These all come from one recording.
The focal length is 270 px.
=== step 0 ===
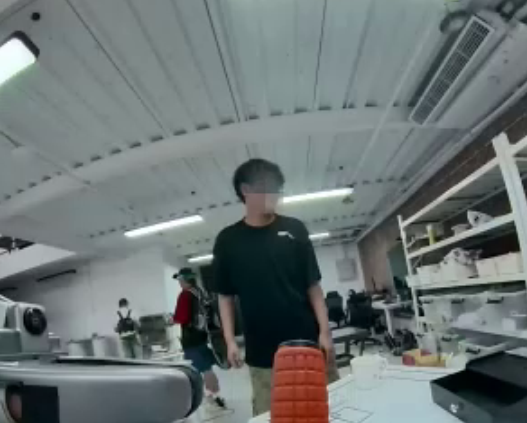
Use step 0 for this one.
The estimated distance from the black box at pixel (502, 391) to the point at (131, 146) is 3.4m.
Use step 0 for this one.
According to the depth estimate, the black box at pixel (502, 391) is 0.4m from the camera.
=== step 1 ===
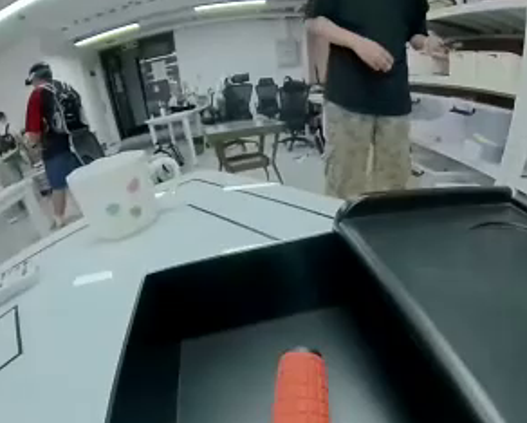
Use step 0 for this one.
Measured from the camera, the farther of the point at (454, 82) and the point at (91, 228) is the point at (91, 228).
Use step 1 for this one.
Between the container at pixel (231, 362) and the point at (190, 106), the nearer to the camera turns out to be the container at pixel (231, 362).
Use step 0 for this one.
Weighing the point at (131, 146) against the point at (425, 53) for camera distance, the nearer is the point at (425, 53).
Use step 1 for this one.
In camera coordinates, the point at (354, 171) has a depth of 1.4m.
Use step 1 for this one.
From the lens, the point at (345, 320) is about 0.2m away.
